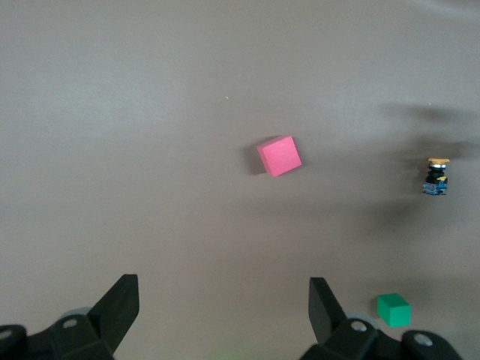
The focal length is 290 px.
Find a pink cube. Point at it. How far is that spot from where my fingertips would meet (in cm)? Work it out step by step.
Where the fingertips would meet: at (224, 293), depth ≈ 16.4 cm
Pink cube: at (279, 154), depth ≈ 54.0 cm
Forward = object depth − fingertip depth = 54.0 − 16.4 = 37.6 cm
Right of the fingertips ≈ 7.9 cm
Down from the fingertips ≈ -11.6 cm
Straight-line distance = √(forward² + right² + down²) = √(37.6² + 7.9² + (-11.6)²) = 40.1 cm
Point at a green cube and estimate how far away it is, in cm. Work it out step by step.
Position in the image: (392, 307)
Opposite edges: (394, 293), (394, 325)
Size in the image = 325 − 293 = 32 px
Physical size ≈ 7.2 cm
Depth = focal length × physical size ÷ size in the image = 290 × 7.2 ÷ 32 = 65.2 cm
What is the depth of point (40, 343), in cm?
10.3
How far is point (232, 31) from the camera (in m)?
0.55
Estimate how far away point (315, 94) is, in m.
0.59
